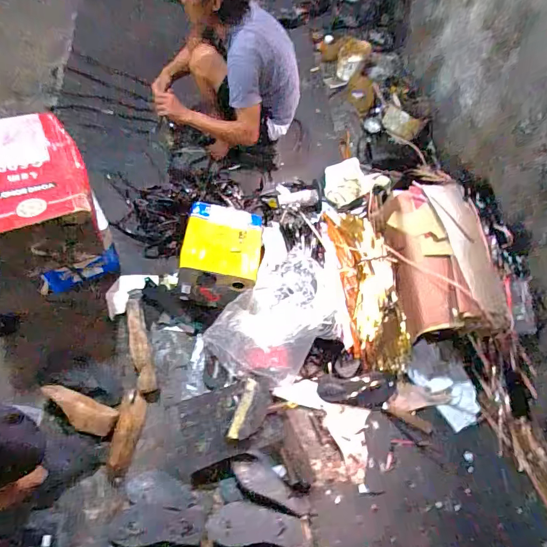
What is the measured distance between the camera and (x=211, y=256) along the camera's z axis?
3.974 ft

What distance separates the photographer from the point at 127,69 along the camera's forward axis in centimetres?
181.3

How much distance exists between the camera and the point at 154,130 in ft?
5.558

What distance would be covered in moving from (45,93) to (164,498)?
1727 millimetres

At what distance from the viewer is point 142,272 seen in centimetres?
139.4

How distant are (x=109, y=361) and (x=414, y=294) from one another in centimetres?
100.7

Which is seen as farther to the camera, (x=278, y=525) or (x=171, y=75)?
(x=171, y=75)

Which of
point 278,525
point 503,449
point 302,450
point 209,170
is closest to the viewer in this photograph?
point 278,525

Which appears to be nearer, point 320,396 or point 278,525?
point 278,525

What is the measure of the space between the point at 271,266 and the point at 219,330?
0.986 feet

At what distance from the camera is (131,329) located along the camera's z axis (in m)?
1.289

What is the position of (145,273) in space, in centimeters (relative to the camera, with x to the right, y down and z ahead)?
(-44.8, -0.1, 138.6)

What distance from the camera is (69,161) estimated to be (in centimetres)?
105.3

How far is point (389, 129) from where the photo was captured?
1823 millimetres

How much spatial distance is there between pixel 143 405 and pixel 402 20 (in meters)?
2.162

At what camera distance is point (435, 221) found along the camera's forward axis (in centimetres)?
138.3

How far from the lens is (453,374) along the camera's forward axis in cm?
136.5

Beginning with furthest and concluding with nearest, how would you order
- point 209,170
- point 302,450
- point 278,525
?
point 209,170
point 302,450
point 278,525

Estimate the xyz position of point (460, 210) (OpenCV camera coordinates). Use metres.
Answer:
(0.669, -0.228, 1.427)

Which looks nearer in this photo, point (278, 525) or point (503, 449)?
point (278, 525)

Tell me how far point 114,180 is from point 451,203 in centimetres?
128.2

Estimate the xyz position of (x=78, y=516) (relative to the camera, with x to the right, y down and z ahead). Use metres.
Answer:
(-0.511, 0.637, 1.043)

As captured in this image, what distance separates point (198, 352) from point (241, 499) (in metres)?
0.454
